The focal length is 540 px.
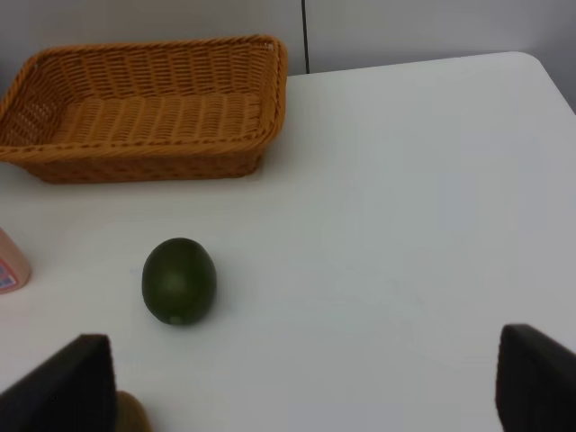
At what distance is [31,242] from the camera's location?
1.698 ft

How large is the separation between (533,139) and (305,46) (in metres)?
0.284

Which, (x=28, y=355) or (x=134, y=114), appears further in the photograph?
(x=134, y=114)

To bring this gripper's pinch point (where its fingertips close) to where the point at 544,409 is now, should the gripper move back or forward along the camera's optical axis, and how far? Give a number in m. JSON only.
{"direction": "back", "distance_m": 0.021}

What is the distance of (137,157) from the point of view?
1.610ft

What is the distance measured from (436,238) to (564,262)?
0.330 ft

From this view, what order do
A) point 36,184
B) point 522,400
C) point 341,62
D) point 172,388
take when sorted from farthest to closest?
1. point 341,62
2. point 36,184
3. point 172,388
4. point 522,400

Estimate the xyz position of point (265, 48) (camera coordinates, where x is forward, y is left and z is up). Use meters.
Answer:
(0.607, 0.024, 0.191)

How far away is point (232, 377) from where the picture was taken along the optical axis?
1.322 feet

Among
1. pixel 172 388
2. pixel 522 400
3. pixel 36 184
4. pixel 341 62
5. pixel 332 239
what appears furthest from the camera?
pixel 341 62

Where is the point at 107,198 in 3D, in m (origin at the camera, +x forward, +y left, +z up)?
(0.550, 0.180, 0.021)

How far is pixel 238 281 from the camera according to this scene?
1.518 ft

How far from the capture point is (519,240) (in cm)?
46.3

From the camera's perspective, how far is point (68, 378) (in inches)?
3.87

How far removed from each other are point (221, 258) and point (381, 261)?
14.0 centimetres

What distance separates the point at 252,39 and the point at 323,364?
0.371 m

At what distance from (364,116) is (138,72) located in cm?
26.6

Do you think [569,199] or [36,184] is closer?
[569,199]

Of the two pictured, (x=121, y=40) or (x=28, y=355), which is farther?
(x=121, y=40)

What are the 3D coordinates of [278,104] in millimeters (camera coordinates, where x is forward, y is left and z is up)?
(527, 7, 112)

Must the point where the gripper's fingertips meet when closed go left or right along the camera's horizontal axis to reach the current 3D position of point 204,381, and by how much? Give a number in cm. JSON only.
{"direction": "left", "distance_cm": 6.5}

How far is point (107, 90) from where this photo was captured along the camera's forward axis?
2.138ft

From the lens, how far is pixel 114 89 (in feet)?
2.134

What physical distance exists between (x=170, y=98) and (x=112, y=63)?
0.074m

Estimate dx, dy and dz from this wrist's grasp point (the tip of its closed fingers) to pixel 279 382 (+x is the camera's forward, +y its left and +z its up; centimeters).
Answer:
(27.7, 1.0, -8.8)

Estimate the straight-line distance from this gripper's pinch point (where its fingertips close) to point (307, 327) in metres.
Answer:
0.311

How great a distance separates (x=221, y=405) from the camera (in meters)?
0.389
